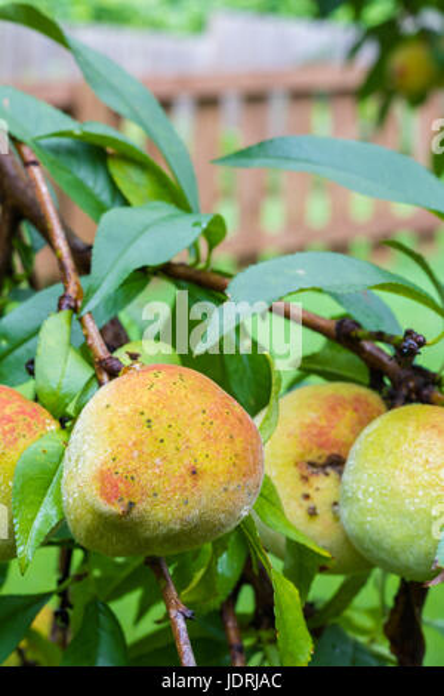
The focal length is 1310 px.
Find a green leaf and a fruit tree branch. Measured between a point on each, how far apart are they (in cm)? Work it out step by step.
Green leaf: at (37, 493), depth: about 40.1 cm
Fruit tree branch: at (101, 365), depth: about 42.1 cm
Difference in the image plane: about 4.3 cm
Depth difference = 42.1 - 40.1 = 2.0 cm
Distance = sqrt(difference in the image plane^2 + depth difference^2) = sqrt(4.3^2 + 2.0^2) = 4.7 cm
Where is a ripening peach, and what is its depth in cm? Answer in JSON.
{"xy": [160, 464], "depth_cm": 38.1}
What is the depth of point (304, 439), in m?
0.492
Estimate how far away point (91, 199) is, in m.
0.553
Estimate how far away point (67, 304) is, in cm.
45.2
